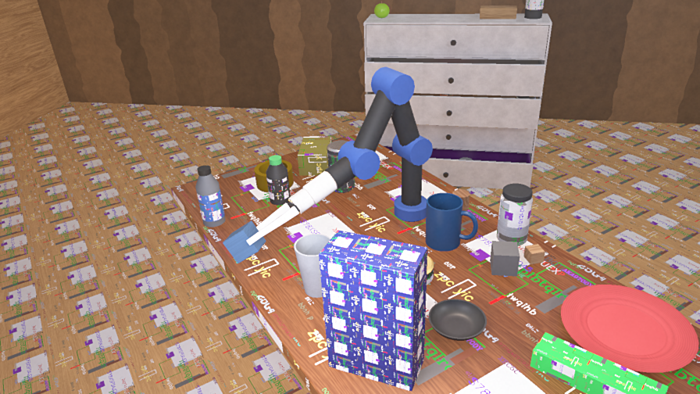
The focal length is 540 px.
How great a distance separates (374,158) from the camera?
1.089m

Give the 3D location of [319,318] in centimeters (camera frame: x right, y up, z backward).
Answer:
(-5.6, -22.2, -98.1)

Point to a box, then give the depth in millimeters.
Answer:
(313, 155), 1443 millimeters

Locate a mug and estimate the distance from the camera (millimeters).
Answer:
(446,222), 1106 millimeters

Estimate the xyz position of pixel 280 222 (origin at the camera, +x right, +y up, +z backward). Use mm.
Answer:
(-133, -48, -1020)

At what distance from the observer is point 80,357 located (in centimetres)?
180.5

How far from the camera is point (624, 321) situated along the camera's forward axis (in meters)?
0.934

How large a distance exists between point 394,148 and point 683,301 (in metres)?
1.385

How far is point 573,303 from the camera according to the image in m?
0.968

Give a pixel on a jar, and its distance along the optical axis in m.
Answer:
(515,213), 1.100 m

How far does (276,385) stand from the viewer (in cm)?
166.6

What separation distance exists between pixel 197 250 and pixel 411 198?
1.371 m

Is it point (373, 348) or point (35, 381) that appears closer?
point (373, 348)

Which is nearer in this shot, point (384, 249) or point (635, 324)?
point (384, 249)

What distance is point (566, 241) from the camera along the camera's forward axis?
2.260m

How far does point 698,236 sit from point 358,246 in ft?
6.764

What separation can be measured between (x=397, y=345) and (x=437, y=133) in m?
2.003

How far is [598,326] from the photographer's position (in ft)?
3.043

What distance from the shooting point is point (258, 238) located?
1.026 metres

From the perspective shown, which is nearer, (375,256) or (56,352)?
(375,256)

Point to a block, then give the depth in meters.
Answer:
(533, 254), 1.077 meters
